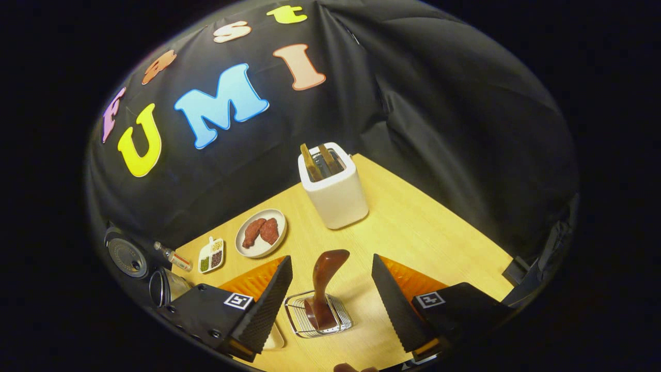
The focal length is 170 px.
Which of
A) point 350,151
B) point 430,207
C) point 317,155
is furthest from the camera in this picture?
point 350,151

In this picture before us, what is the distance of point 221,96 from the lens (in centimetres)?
45.8

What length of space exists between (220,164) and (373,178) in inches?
23.80

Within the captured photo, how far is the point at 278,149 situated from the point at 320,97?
33.7cm

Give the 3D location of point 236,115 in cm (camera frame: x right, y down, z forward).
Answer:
(-38.8, -33.8, 53.1)

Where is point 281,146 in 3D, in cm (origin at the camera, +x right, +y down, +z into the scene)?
(-21.7, -21.1, 67.5)

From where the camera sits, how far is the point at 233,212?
0.68 m

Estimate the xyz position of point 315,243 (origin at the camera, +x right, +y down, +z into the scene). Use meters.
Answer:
(-0.041, 0.153, 0.399)

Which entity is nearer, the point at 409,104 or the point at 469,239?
the point at 469,239

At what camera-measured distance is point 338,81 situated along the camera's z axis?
0.66 metres

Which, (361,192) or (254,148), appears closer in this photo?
(361,192)

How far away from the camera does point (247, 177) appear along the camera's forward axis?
0.65 meters

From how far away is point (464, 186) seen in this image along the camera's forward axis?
561 millimetres

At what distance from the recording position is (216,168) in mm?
572

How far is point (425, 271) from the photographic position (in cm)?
24.6

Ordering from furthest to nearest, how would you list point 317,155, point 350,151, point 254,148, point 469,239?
point 350,151, point 254,148, point 317,155, point 469,239

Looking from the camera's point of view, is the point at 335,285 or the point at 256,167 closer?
the point at 335,285

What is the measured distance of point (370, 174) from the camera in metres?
0.55

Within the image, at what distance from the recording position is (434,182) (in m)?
0.68

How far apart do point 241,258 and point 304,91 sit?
0.78 m

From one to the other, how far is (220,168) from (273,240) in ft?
1.42

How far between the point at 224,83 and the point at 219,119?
186 mm

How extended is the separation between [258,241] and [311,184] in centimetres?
30.2
